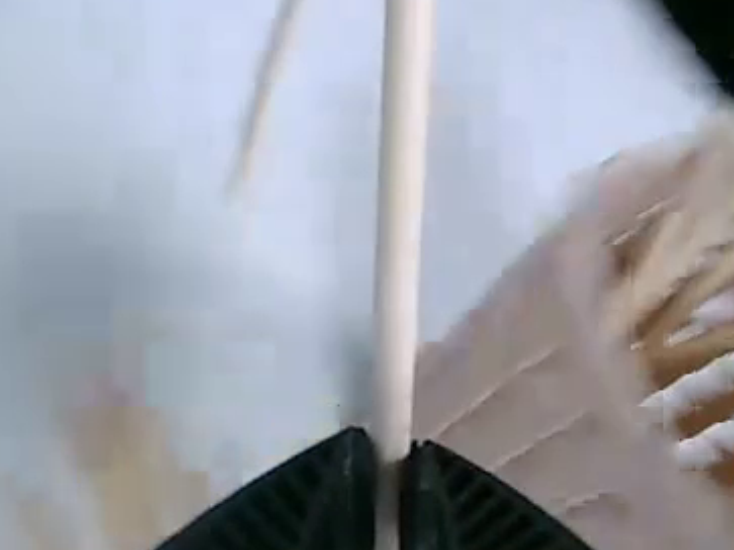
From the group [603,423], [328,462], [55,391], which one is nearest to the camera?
[328,462]

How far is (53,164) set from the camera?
1.007 ft

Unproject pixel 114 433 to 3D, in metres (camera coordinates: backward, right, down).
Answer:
(-0.283, -0.077, 0.049)

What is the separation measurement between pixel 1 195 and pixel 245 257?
78 mm

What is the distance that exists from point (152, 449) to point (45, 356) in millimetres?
43

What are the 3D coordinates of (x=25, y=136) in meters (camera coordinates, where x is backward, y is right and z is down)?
(-0.307, -0.111, -0.045)

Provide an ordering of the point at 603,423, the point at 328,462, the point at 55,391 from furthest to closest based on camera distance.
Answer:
the point at 55,391 > the point at 603,423 > the point at 328,462

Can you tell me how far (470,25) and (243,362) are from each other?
7.00 inches

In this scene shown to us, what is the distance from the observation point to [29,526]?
266 mm

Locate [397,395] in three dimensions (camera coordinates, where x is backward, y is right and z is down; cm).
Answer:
(-14.1, 0.5, 1.9)

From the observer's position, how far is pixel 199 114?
1.082 feet

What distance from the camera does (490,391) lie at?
0.232 m

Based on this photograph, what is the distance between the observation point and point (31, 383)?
28.1 centimetres

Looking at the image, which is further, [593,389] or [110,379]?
[110,379]

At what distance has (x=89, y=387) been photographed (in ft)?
0.937

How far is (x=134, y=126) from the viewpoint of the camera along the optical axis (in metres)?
0.320

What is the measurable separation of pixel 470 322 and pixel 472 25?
0.182 metres

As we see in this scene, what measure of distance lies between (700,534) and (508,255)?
7.18 inches

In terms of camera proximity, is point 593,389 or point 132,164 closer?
point 593,389

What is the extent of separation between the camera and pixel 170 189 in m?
0.316

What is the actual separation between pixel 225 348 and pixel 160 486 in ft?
0.160

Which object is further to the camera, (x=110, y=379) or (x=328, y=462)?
(x=110, y=379)

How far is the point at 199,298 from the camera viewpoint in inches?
12.07
